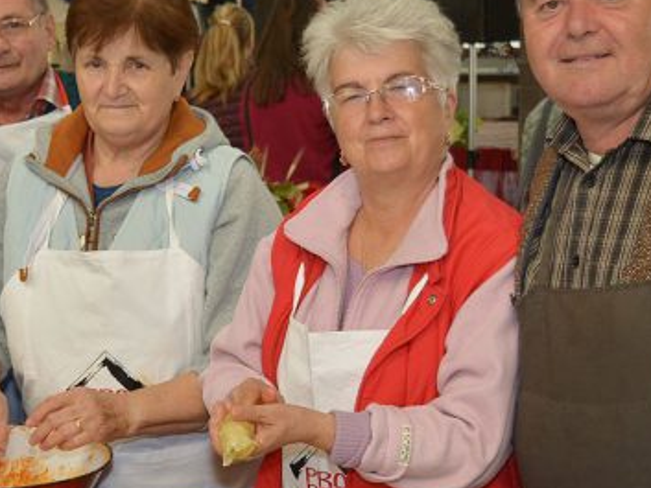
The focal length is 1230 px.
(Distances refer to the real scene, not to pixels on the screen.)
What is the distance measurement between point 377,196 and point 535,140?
1.18 m

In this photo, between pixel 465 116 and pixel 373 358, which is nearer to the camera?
pixel 373 358

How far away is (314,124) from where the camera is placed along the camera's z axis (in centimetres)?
558

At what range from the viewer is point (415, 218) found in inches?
86.9

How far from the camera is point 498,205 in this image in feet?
7.34

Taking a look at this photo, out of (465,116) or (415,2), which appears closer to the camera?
(415,2)

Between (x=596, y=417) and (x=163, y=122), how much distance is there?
108cm

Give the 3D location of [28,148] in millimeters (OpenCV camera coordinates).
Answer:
(-638, -206, 2613)

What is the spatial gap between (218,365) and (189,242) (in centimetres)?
28

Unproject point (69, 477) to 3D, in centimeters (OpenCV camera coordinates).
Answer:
(-44, 40, 208)

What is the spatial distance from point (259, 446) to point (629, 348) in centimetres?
59

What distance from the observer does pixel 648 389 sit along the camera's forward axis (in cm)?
194

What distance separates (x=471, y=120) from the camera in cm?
645

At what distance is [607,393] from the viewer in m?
1.98

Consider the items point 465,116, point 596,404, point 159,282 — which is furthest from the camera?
point 465,116

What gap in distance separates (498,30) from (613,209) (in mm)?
3979

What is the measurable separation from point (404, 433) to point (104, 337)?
2.41ft

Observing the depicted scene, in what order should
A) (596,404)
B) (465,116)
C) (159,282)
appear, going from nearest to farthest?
(596,404) < (159,282) < (465,116)

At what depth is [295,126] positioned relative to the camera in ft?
18.3

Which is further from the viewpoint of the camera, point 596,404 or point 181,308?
point 181,308

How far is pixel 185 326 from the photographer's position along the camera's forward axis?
245 cm

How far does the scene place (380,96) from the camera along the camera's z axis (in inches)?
85.7

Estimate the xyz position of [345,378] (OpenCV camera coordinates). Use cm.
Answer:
(3, 23, 215)
